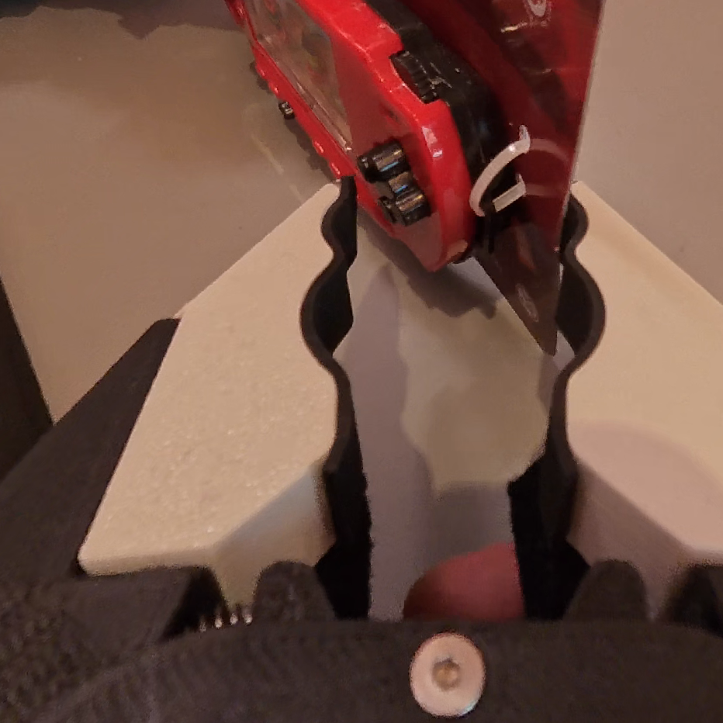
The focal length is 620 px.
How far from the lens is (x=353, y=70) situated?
0.419 feet

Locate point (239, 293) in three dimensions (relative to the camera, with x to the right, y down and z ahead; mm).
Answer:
(-18, -12, 100)

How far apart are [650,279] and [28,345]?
0.737 ft

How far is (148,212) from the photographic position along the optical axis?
0.249 m

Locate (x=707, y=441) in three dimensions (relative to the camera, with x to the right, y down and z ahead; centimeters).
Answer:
(4.1, 0.9, 7.2)

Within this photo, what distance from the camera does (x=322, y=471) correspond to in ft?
0.246

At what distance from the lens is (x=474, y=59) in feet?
0.383

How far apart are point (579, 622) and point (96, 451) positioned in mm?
55

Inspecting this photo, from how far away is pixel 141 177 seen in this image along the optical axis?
0.842ft

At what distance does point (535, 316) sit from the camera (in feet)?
0.494

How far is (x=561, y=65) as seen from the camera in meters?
0.092

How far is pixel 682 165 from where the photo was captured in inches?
6.97

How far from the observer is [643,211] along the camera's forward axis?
0.178m

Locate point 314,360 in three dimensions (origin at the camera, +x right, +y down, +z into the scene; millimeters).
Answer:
(-6, -1, 88)
